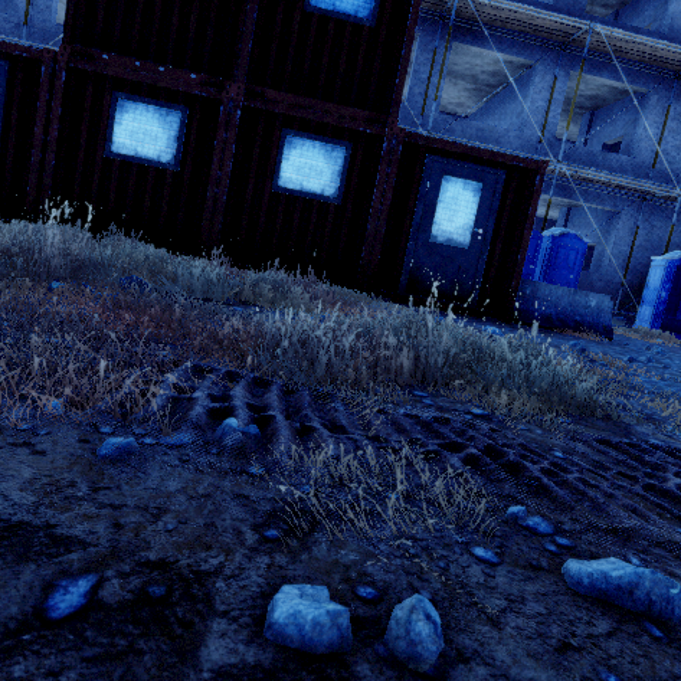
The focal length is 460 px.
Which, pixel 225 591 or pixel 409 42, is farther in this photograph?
pixel 409 42

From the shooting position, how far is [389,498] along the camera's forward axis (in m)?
1.29

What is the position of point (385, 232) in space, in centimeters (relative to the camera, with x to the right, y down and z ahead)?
(70, -171, 708)

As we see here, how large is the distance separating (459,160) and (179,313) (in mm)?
5556

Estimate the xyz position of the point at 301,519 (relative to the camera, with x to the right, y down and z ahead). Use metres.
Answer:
(-0.09, 0.41, 1.13)

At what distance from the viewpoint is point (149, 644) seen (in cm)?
77

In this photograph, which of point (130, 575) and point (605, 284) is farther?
point (605, 284)

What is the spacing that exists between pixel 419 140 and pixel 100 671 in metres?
7.20

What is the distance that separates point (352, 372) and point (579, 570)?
134 cm

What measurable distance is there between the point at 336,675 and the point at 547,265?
531 inches

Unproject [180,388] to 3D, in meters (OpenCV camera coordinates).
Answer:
(-0.61, 0.17, 1.77)

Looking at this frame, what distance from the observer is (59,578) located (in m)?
0.86

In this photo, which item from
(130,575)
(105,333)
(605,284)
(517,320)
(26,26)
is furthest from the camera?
(605,284)

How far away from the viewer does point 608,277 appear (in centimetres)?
1581

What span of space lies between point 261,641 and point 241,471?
0.55 meters

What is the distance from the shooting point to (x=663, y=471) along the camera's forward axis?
1.99 m

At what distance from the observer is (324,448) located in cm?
150

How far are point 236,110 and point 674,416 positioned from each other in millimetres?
6327

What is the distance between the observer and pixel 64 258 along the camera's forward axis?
3.47 metres

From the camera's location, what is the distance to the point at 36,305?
7.98ft

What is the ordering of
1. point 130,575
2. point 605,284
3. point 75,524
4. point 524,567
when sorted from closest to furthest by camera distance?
point 130,575 < point 75,524 < point 524,567 < point 605,284

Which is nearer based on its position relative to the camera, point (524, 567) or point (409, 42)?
point (524, 567)

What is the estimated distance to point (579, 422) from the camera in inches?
99.4
